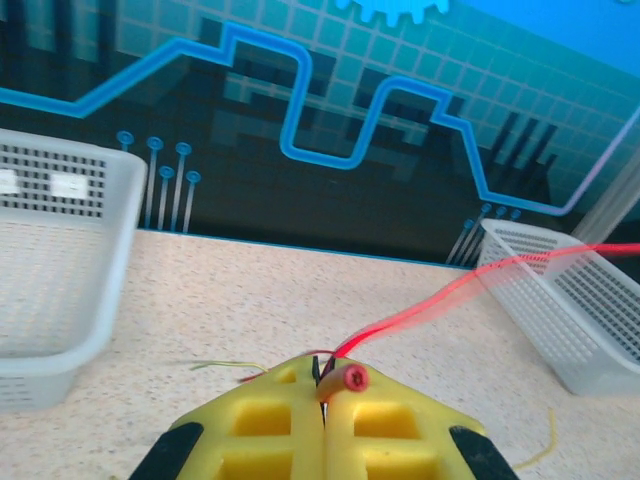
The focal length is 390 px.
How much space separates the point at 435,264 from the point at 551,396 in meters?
0.300

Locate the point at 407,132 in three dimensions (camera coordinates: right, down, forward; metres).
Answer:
(0.134, -0.164, 0.597)

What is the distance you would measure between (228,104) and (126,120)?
5.16 inches

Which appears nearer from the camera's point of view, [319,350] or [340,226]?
[319,350]

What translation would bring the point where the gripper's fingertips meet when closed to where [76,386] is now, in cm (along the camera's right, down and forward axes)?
(-22.0, 9.8, 25.3)

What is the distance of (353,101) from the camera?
1.807ft

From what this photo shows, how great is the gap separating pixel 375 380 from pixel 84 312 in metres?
0.422

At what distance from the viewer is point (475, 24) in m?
0.527

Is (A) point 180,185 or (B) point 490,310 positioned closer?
(A) point 180,185

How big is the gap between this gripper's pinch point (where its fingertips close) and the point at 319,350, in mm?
391

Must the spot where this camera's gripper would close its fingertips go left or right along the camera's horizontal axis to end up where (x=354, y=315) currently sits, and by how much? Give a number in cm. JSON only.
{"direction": "right", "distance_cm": 4.7}

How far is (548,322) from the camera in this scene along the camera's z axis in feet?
1.885

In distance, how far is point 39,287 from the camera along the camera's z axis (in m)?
0.415

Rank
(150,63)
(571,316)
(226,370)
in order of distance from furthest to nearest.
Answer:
(571,316) → (150,63) → (226,370)

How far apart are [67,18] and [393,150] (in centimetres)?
44.6

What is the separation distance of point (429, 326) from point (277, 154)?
1.112 feet

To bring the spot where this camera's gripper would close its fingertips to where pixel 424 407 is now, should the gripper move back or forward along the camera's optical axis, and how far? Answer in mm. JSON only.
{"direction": "back", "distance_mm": 25}

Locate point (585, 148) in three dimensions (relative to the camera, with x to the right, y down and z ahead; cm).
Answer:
(47.8, -16.4, 69.4)

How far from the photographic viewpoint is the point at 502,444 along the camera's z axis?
1.438 ft

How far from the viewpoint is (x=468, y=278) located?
2.421 feet

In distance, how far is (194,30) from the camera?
0.457 meters

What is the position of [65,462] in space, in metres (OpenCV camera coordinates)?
(-0.196, 0.172, 0.297)

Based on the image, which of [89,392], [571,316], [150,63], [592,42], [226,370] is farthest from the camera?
[592,42]

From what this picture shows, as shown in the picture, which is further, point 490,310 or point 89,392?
point 490,310

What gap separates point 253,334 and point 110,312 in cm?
19.2

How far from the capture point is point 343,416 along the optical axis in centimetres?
6.6

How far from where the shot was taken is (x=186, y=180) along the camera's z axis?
1.834ft
